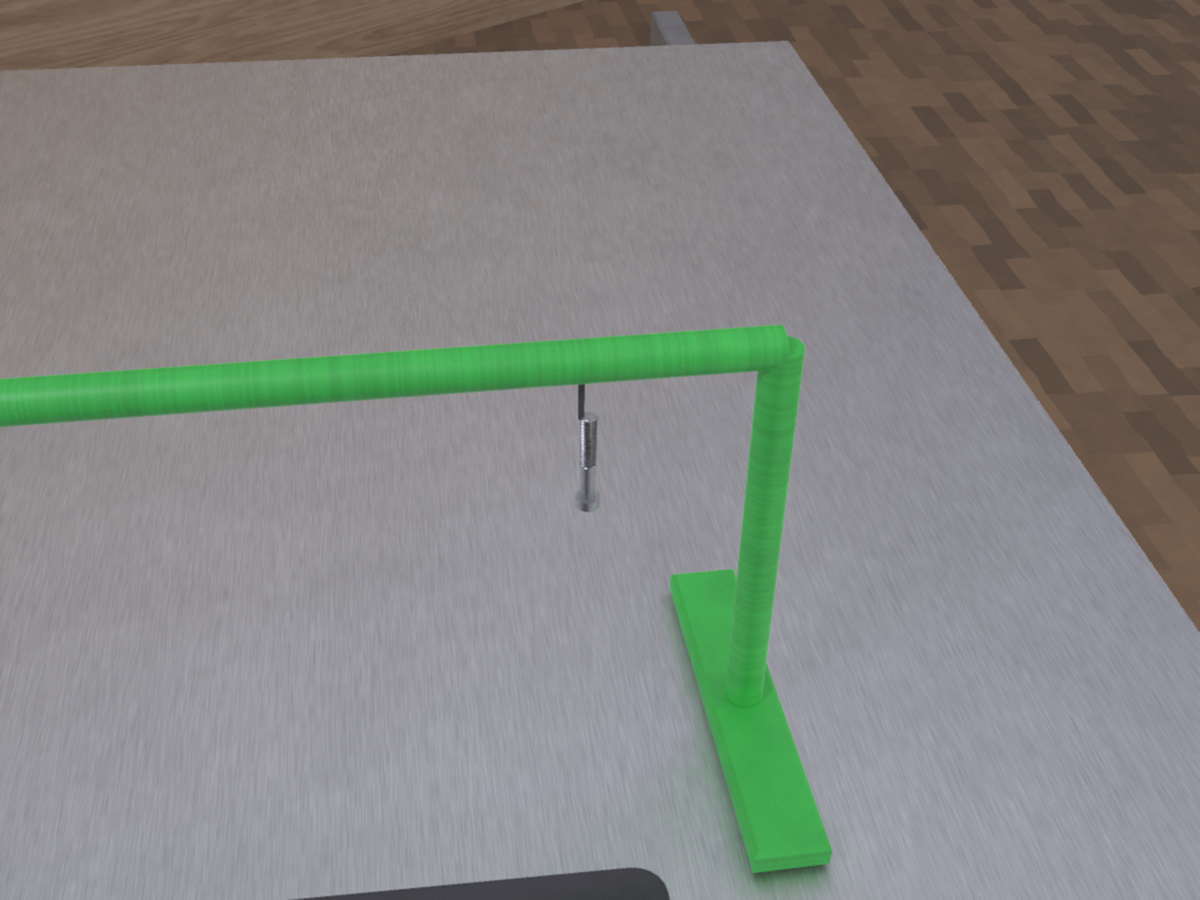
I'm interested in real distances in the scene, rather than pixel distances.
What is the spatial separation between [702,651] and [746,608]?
65mm

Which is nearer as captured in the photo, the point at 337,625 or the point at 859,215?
the point at 337,625

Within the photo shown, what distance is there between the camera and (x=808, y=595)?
0.658 metres

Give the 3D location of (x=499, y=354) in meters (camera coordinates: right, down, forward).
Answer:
(-0.033, -0.032, 0.468)

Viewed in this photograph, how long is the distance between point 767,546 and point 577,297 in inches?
14.65

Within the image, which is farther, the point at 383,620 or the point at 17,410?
the point at 383,620

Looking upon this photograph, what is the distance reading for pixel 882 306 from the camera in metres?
0.869

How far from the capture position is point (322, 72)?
1.151m

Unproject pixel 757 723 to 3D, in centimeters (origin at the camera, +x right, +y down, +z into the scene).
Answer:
(6.4, 11.2, 57.8)

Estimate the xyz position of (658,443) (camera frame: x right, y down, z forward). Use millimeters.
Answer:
(31, -3, 751)

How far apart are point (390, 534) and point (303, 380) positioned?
238mm

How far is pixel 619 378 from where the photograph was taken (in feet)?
1.562

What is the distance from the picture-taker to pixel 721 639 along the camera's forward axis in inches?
24.26

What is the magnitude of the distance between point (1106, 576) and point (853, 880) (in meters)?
0.227

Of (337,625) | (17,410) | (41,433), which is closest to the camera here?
(17,410)

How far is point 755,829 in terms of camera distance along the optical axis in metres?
0.535

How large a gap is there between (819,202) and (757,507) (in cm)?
50.7

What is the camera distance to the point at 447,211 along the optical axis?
3.149ft

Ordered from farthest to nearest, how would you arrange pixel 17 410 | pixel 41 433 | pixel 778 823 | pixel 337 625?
1. pixel 41 433
2. pixel 337 625
3. pixel 778 823
4. pixel 17 410

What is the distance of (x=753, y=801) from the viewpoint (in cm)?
54.5

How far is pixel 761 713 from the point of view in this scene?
0.582 meters

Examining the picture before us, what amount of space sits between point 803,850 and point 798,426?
0.949ft

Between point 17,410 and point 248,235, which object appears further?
point 248,235
